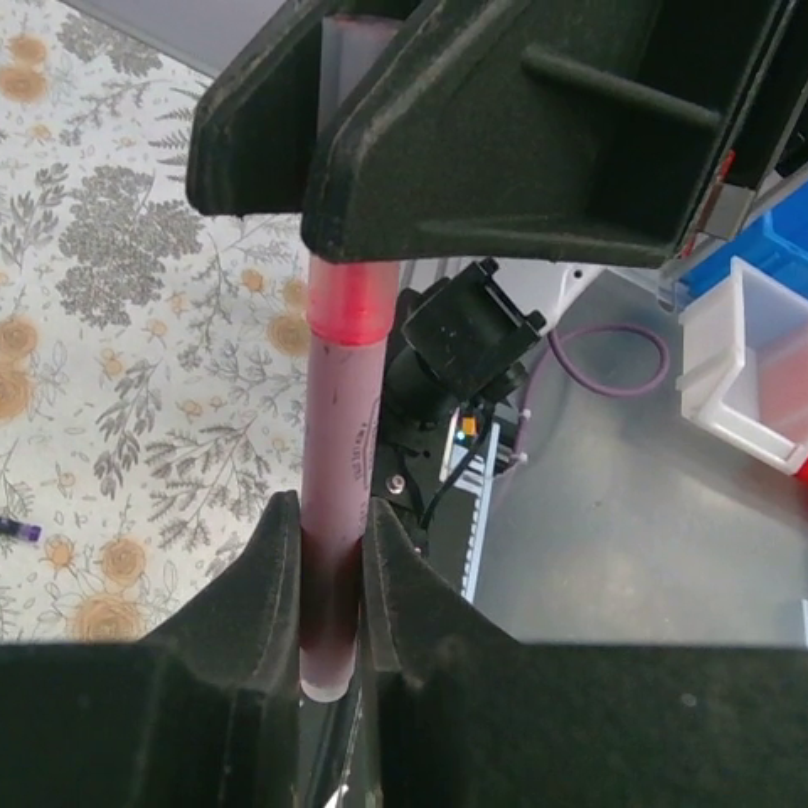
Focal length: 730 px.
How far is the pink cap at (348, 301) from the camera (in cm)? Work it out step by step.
Physical span ≈ 1.2 cm
Endpoints: (309, 299), (394, 304)
Span in the image = √((394 - 309)² + (304 - 299)²) = 85 px
Depth = focal length · physical span / span in the image = 730 · 1.2 / 85 = 10.3 cm
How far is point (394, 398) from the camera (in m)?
0.546
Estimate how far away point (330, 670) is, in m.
0.129
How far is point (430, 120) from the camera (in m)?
0.075
